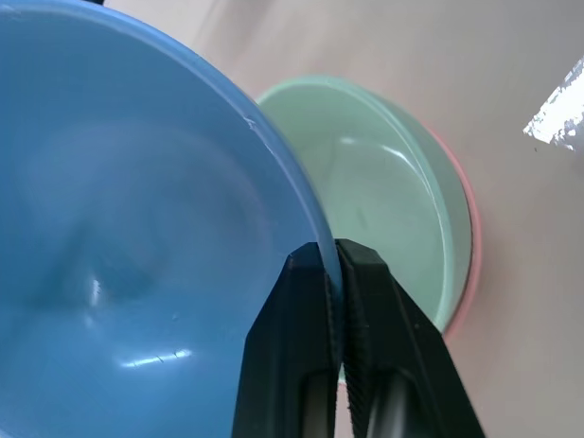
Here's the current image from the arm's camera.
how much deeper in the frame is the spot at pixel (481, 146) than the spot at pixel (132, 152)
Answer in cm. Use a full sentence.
Compared with the spot at pixel (132, 152), the spot at pixel (481, 146) is farther from the lens by 6.2 cm.
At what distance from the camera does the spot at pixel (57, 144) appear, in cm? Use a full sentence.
The z-distance from the camera to the spot at pixel (57, 144) is 12.0 cm.
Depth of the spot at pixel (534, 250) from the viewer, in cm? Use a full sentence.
The depth of the spot at pixel (534, 250) is 16.5 cm.
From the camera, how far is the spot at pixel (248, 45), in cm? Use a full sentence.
The spot at pixel (248, 45) is at a depth of 29.2 cm.
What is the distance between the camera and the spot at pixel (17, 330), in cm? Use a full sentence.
From the look of it, the spot at pixel (17, 330) is 14.1 cm from the camera.
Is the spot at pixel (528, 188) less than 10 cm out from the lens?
no
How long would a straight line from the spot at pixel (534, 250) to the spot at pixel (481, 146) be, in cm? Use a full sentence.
Going straight from the spot at pixel (534, 250) to the spot at pixel (481, 146) covers 5.4 cm.
